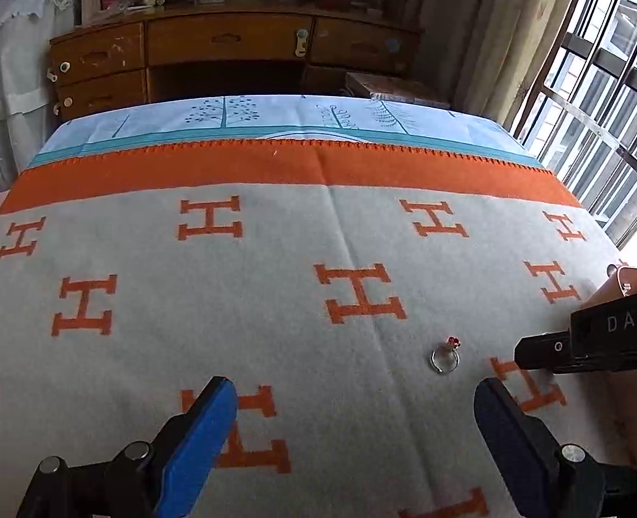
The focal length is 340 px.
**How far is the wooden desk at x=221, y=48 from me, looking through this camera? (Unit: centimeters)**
Somewhere near 83.9 cm.

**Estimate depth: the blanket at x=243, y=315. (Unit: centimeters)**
Roughly 18.3 cm from the viewpoint.

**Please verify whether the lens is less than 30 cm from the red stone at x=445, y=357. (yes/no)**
yes

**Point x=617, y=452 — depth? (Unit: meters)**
0.133 m, roughly.

